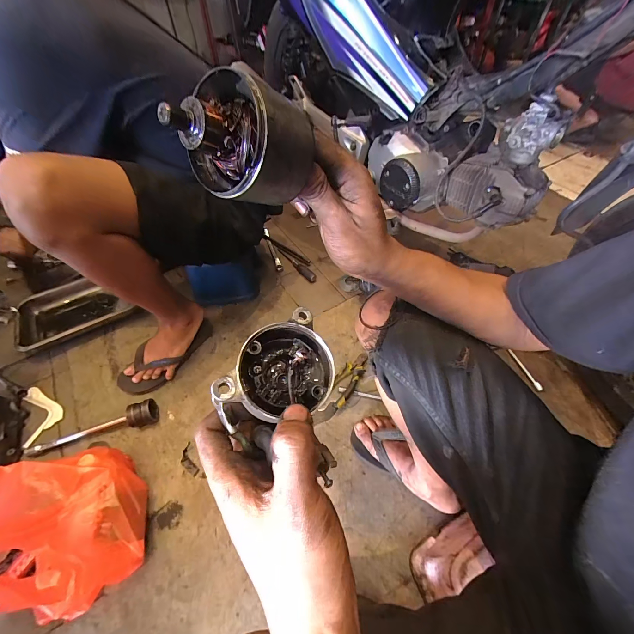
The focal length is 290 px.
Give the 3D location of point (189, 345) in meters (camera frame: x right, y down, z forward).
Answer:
(-0.339, 0.076, 0.777)

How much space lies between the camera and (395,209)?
781 millimetres

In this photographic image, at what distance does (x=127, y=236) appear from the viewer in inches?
19.55

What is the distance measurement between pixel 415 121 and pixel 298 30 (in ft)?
1.97

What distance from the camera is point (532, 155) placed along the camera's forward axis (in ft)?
1.88

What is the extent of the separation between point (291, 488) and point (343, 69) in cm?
96.6

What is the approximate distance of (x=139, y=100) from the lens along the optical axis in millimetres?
519

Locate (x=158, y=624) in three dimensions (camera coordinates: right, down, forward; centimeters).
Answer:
(-26.6, 51.6, 49.0)

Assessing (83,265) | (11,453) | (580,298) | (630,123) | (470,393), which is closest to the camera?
(580,298)

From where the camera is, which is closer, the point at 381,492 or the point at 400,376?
the point at 400,376

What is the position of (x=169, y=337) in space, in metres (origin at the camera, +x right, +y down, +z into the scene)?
(-0.380, 0.052, 0.754)

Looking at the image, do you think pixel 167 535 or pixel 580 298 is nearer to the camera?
pixel 580 298

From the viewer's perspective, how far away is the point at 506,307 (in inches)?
12.94

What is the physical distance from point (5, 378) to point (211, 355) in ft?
1.72

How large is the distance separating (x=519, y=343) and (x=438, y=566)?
39.0 centimetres

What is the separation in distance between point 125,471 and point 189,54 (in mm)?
900

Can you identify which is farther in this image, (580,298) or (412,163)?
(412,163)

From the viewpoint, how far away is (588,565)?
235 millimetres

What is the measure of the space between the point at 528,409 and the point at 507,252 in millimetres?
980

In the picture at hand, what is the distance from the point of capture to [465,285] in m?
0.31

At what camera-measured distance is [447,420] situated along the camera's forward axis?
336 millimetres

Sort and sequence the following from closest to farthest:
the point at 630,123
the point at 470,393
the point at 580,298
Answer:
the point at 580,298 → the point at 470,393 → the point at 630,123

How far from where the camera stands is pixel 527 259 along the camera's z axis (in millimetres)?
1107
